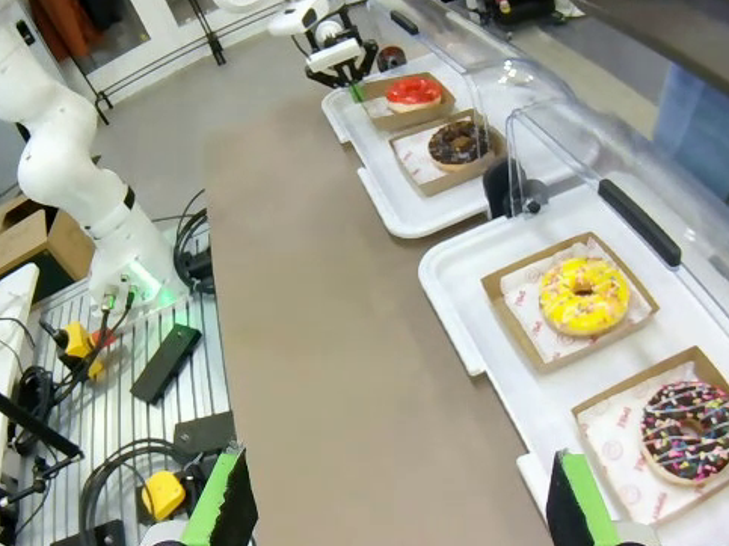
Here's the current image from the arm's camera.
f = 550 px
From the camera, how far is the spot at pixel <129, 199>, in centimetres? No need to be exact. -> 93 centimetres
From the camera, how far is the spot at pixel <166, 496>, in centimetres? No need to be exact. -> 67 centimetres
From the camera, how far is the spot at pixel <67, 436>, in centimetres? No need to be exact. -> 85 centimetres
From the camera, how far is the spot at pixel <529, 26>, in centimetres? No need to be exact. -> 290 centimetres
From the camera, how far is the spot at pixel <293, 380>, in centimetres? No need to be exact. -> 60 centimetres
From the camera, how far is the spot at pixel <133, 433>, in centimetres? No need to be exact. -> 80 centimetres
